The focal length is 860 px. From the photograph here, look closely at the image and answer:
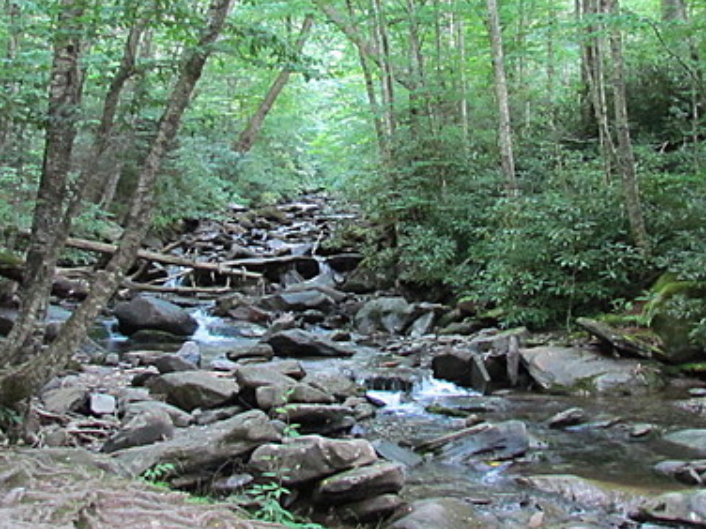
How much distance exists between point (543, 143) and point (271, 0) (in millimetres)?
9645

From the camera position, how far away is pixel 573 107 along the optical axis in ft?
62.6

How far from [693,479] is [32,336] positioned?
6.11 m

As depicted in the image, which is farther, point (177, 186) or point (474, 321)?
point (177, 186)

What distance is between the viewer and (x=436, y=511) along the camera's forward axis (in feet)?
22.7

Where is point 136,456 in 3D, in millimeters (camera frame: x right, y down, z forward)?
(-1807, 1594, 7136)

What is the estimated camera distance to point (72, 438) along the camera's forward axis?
8022 millimetres

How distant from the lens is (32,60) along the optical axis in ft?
30.2

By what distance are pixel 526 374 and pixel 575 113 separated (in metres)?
8.64

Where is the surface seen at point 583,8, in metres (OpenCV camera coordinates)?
(4.60, -5.16, 17.34)

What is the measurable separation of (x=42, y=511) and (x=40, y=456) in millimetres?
1127

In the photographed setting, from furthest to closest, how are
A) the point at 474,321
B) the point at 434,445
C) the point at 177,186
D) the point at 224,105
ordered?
the point at 224,105 → the point at 177,186 → the point at 474,321 → the point at 434,445

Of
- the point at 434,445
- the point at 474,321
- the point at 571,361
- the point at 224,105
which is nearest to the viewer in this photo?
the point at 434,445

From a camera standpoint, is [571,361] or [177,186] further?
[177,186]

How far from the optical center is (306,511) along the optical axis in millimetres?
7136

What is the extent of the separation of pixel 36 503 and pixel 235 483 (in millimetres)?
2790

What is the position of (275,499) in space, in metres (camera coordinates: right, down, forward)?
(-0.60, 1.81, 6.64)

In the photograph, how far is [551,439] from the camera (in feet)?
31.5

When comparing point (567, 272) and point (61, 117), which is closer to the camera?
point (61, 117)

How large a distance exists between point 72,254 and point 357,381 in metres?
5.31

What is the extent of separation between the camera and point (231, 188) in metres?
24.8

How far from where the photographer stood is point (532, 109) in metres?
20.3

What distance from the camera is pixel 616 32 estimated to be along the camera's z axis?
43.0 ft
